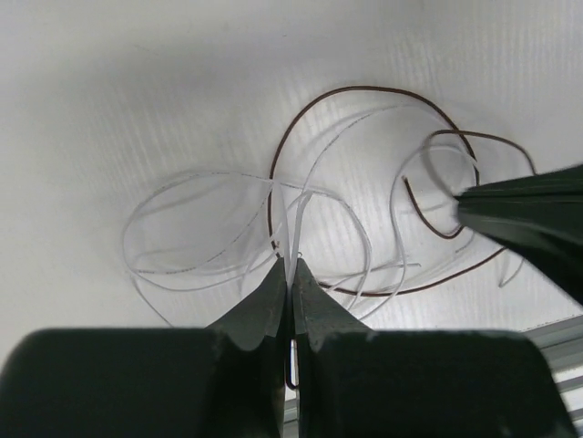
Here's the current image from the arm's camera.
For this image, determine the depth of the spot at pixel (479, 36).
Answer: The depth of the spot at pixel (479, 36) is 16.6 centimeters.
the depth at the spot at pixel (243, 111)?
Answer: The spot at pixel (243, 111) is at a depth of 16.6 centimeters.
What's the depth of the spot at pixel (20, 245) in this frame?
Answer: The spot at pixel (20, 245) has a depth from the camera of 17.3 centimeters.
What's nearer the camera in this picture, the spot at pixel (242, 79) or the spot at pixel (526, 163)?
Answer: Of the spot at pixel (242, 79) and the spot at pixel (526, 163), nearest the camera position is the spot at pixel (242, 79).
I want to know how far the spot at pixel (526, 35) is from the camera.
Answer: In this image, the depth of the spot at pixel (526, 35) is roughly 16.8 centimeters.
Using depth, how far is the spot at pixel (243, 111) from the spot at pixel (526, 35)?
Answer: Measured in 3D, the distance from the spot at pixel (243, 111) to the spot at pixel (526, 35) is 13.9 centimeters.
